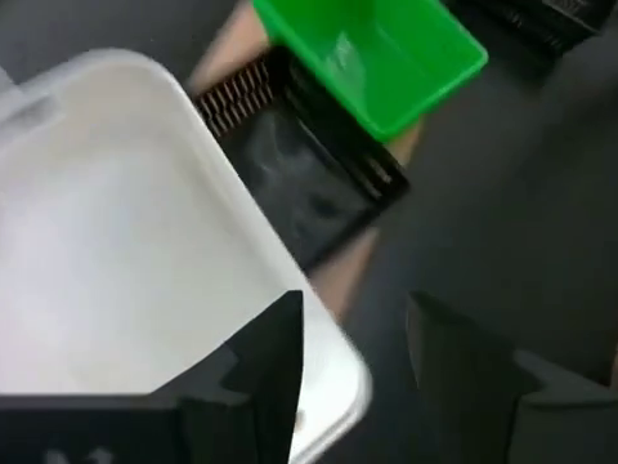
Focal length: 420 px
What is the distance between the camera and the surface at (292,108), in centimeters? 35.3 centimeters.
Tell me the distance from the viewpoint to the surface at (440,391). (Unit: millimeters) 83 millimeters.
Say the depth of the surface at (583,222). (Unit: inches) 15.9 inches.
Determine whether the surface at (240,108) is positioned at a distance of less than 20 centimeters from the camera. No.
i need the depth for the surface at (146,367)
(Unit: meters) 0.252 meters.
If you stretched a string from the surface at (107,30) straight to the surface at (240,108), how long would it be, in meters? 0.178 meters.
